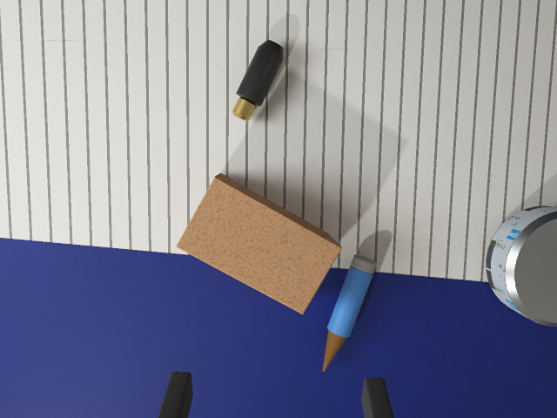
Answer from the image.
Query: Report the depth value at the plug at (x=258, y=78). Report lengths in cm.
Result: 30.4 centimetres.
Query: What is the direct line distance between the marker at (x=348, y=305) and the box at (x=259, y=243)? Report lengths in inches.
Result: 3.6 inches.
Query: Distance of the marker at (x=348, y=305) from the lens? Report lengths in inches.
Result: 12.9 inches.
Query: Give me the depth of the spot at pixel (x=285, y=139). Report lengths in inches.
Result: 13.0 inches.
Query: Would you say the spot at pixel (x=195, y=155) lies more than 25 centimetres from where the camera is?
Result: Yes.
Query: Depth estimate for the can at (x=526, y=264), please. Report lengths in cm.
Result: 31.4 centimetres.
